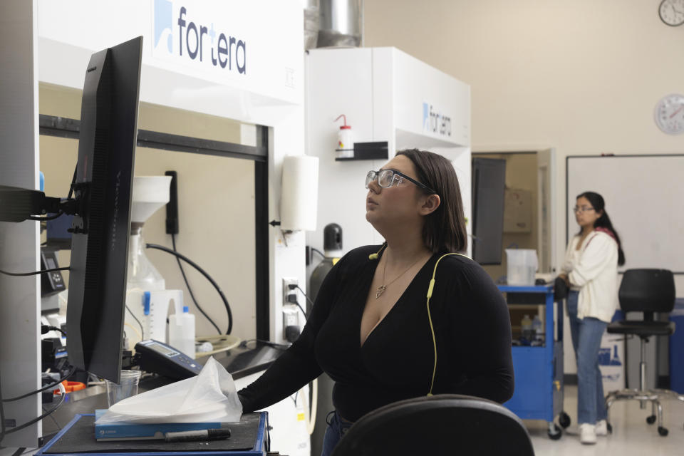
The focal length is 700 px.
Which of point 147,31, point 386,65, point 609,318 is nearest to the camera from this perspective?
point 147,31

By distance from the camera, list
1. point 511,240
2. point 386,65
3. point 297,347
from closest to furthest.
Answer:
1. point 297,347
2. point 386,65
3. point 511,240

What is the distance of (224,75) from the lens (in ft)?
8.55

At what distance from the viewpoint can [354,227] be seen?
396 centimetres

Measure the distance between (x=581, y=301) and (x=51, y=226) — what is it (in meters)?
3.45

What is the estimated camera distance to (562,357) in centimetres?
517

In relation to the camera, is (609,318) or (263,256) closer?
(263,256)

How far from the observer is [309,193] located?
3188mm

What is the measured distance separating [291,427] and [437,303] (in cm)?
194

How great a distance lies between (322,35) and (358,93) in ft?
1.40

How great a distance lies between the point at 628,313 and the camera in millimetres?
5973

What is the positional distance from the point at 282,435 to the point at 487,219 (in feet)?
9.78

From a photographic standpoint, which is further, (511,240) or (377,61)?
(511,240)

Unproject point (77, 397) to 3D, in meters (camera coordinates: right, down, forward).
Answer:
(-0.81, 0.52, 2.16)

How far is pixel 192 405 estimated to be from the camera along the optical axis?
1.29 metres

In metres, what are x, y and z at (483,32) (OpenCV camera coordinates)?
(1.35, -1.86, 6.69)

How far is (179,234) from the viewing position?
3.41 m

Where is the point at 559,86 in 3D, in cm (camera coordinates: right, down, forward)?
(203, -132, 655)

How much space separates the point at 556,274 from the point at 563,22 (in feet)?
7.75

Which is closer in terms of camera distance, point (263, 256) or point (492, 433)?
point (492, 433)

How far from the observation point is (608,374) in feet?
20.0

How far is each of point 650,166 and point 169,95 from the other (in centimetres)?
512

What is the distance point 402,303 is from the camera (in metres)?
1.61
